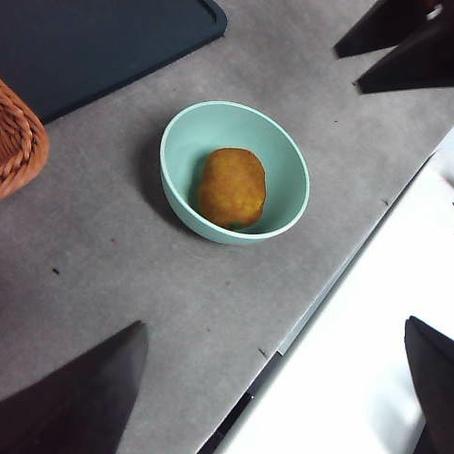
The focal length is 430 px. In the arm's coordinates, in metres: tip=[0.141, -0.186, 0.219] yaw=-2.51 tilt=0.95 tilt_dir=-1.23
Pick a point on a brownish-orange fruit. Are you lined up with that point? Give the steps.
Brownish-orange fruit: at (231, 185)
Spot straight below the gripper: (165, 419)
Offset right in the picture ~ 0.021 m
Offset up in the picture ~ 0.161 m
Picture right, in the arm's axes = (cos(yaw), sin(yaw)) = (cos(-2.51), sin(-2.51)) = (-0.807, -0.590)
Picture up, in the arm's axes = (-sin(yaw), cos(yaw)) = (0.590, -0.807)
Move = offset right * picture right + offset up * picture up = 0.021 * (-0.807, -0.590) + 0.161 * (0.590, -0.807) = (0.078, -0.142) m
Goal = tip + move = (0.141, -0.186) + (0.078, -0.142) = (0.219, -0.328) m
Distance to move = sqrt(0.078**2 + (-0.142)**2) = 0.162 m
Lined up (within 0.02 m)? 0.162 >= 0.02, so no
